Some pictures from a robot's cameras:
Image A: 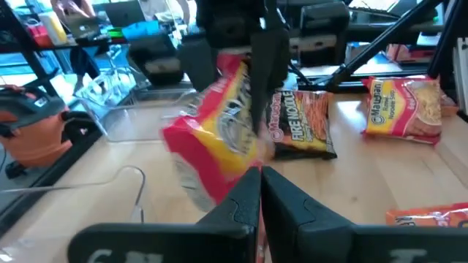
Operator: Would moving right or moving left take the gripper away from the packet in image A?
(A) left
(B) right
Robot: A
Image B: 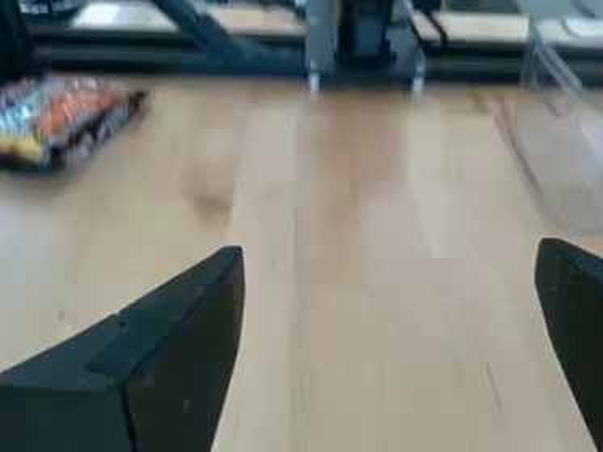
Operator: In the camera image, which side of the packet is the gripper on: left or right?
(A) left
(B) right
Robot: B
